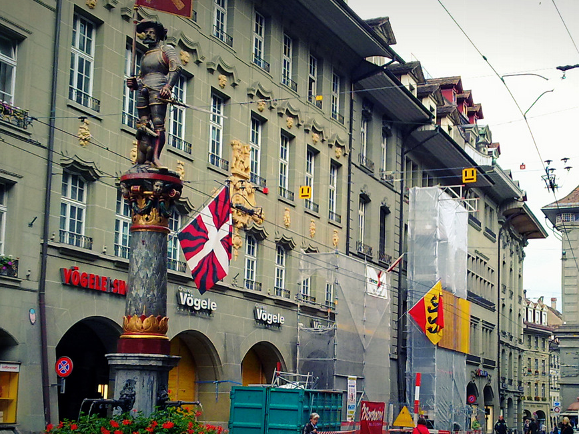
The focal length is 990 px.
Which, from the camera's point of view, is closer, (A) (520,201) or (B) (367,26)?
(B) (367,26)

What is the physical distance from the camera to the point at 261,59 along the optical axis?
107 ft

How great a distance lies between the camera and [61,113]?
2338cm

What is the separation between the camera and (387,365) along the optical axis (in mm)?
40141

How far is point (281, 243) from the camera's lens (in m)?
33.3

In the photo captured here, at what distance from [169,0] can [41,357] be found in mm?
8262

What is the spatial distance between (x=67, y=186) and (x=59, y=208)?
75cm

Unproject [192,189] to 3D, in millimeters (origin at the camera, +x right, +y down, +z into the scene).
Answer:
(-2703, -761, 28055)

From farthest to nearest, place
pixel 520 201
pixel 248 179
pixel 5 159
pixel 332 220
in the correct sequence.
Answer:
1. pixel 520 201
2. pixel 332 220
3. pixel 248 179
4. pixel 5 159

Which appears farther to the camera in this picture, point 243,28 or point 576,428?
point 576,428

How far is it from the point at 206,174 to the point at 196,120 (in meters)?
1.59

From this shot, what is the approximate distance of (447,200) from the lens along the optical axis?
45.5m

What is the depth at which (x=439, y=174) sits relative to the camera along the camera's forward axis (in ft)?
169

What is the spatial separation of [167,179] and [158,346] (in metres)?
2.07

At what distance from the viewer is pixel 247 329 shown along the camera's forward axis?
101 ft

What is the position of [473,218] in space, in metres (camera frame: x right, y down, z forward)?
(10.74, 0.07, 57.43)

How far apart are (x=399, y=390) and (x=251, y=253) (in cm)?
1530

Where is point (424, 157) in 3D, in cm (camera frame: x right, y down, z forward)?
(667, -293, 4886)

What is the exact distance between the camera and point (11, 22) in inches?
869

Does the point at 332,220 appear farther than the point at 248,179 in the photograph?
Yes

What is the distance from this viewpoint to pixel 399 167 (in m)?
45.3

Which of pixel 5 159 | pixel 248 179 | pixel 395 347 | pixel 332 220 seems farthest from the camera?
pixel 395 347

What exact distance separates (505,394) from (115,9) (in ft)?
161
